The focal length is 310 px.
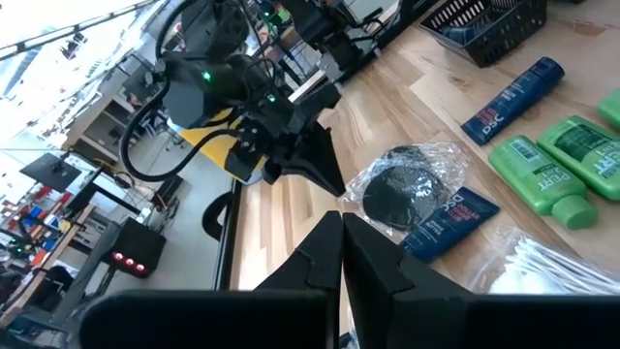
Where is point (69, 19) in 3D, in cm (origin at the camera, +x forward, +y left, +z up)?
(424.6, 332.2, 215.6)

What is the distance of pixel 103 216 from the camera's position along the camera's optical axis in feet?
11.853

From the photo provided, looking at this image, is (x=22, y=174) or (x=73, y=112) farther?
(x=73, y=112)

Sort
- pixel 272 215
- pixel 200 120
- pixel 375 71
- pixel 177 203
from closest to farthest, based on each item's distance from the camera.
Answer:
pixel 200 120 → pixel 272 215 → pixel 375 71 → pixel 177 203

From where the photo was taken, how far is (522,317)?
35 millimetres

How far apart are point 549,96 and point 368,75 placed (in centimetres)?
37.4

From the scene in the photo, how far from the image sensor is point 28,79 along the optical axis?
13.480 feet

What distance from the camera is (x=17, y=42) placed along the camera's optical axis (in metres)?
3.883

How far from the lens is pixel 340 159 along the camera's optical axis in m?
0.525

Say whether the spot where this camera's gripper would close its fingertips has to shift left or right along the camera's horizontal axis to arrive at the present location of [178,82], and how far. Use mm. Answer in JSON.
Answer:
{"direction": "left", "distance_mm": 144}

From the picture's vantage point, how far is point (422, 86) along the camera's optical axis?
489 millimetres

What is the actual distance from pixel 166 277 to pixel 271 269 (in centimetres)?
308.5

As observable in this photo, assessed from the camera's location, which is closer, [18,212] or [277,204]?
[277,204]

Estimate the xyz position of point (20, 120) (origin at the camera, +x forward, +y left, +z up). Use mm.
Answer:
(3960, 3715, 725)

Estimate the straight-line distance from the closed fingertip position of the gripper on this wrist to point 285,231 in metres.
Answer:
0.402

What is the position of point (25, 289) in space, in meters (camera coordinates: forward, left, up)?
(2.702, 2.490, -0.970)

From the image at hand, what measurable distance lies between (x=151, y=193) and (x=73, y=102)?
67.36 inches

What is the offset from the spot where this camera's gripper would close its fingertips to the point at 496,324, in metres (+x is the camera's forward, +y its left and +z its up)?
(-0.075, -0.011, 0.003)

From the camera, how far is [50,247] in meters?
3.204

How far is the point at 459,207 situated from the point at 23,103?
5.443 meters

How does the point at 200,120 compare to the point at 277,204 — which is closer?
the point at 200,120

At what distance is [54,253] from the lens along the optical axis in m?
3.061

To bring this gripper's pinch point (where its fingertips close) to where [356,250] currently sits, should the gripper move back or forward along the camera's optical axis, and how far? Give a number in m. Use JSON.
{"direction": "back", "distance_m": 0.029}

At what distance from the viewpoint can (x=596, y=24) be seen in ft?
1.106

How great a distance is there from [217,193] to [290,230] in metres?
3.280

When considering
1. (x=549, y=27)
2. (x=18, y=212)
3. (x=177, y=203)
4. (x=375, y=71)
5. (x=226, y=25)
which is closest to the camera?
(x=226, y=25)

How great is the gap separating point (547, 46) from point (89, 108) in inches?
221.50
